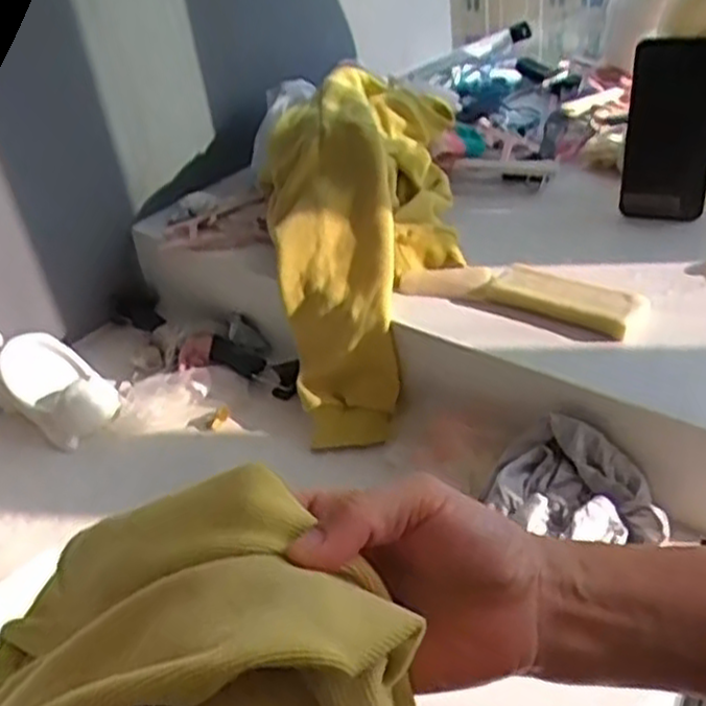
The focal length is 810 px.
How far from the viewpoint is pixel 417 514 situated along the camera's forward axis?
0.967ft

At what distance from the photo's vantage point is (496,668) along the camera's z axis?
305 mm

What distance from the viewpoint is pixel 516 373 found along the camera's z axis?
0.667 metres

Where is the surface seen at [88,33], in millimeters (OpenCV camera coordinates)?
(-280, -338, 866)

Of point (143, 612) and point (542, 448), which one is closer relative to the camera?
point (143, 612)

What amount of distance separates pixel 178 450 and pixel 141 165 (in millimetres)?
349

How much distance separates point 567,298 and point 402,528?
18.02 inches

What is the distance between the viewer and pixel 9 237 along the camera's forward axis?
0.827m

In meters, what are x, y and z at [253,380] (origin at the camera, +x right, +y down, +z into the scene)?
(-0.102, 0.028, 0.834)

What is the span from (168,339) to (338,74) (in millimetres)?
356

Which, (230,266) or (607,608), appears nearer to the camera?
(607,608)

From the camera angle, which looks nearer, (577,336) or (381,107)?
(577,336)

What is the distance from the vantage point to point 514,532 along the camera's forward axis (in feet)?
1.022

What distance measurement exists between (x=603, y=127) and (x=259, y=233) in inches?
16.99

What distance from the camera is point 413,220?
81.2 centimetres

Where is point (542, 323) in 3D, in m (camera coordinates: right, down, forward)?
(0.163, -0.026, 0.699)

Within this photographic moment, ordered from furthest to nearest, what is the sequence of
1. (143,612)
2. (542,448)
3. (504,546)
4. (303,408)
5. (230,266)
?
(230,266) > (303,408) > (542,448) > (504,546) > (143,612)

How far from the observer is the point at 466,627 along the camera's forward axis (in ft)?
0.996

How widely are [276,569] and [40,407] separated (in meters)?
0.609

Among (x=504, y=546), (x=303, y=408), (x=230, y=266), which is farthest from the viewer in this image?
(x=230, y=266)

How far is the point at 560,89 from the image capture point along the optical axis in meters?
1.104

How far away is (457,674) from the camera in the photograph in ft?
0.998

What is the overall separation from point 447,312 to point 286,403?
190mm
